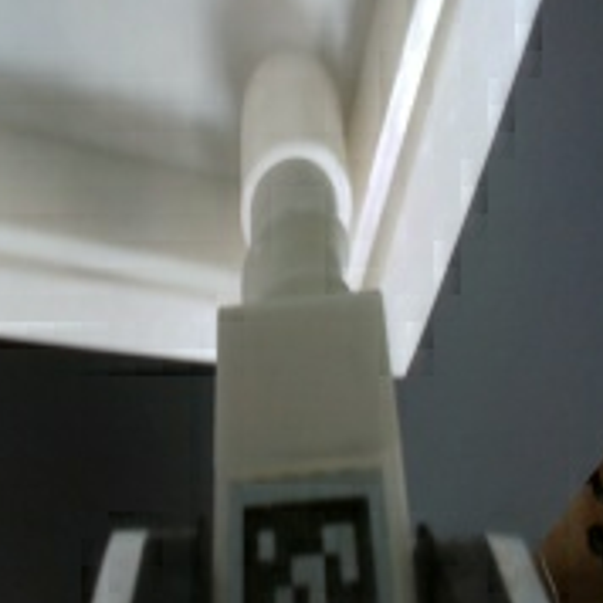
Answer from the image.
Input: what depth is the spot at pixel column 181, row 442 at
Output: 10.3 in
Input: What's the distance from my viewpoint to the spot at pixel column 282, row 120?
Output: 6.1 in
Input: camera to the spot at pixel column 387, row 191 distance pls
Output: 6.5 in
Input: What's the distance to the spot at pixel column 496, row 59 from the camera position?
Output: 5.6 in
